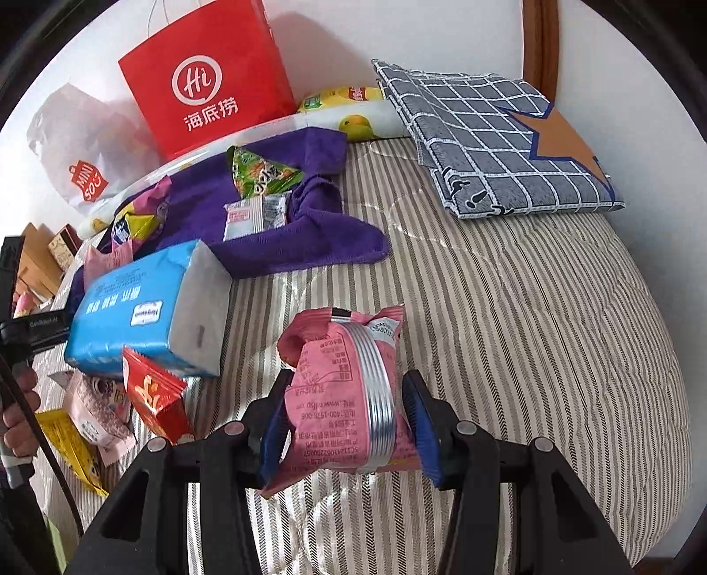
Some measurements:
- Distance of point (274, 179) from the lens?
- 9.7 inches
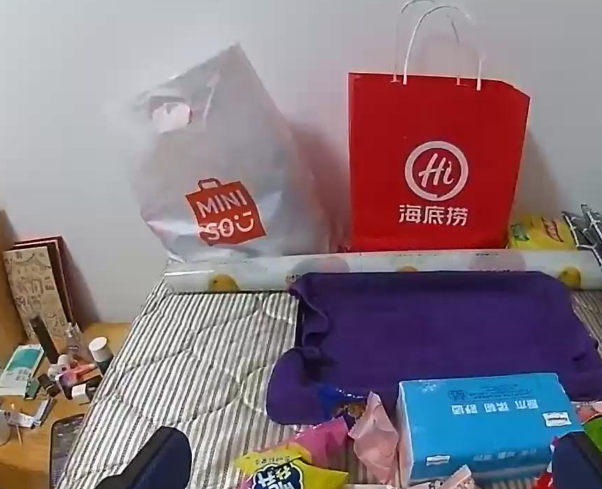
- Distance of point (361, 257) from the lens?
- 22.2 inches
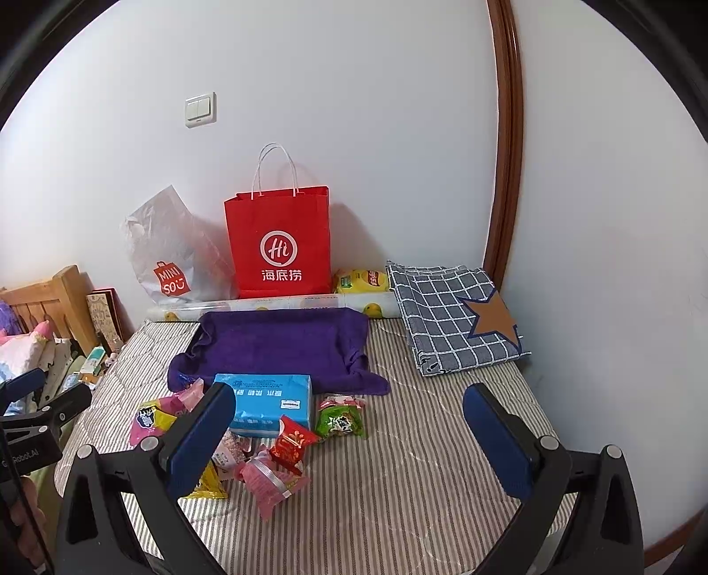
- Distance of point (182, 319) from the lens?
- 22.9 inches
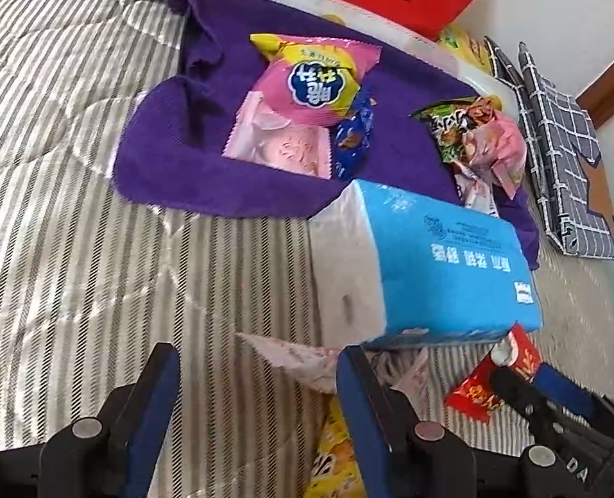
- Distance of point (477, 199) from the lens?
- 12.8 inches
